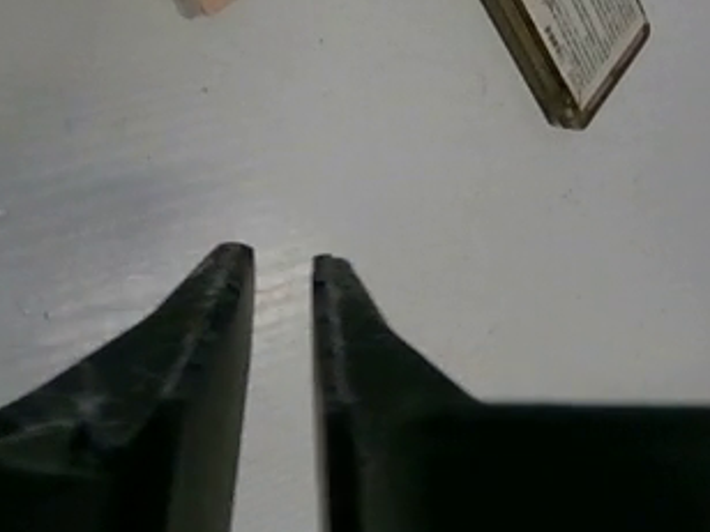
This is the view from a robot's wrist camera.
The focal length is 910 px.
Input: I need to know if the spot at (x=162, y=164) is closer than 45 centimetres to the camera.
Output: yes
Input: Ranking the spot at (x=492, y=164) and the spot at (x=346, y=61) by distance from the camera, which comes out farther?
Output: the spot at (x=492, y=164)
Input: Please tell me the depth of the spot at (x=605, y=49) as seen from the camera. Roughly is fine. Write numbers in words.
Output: thirty centimetres
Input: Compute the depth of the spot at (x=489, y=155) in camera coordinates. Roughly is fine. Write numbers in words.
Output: thirty centimetres
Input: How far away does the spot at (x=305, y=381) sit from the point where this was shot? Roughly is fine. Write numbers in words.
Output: twenty-seven centimetres
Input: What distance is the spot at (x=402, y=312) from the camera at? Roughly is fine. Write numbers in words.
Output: twenty-nine centimetres
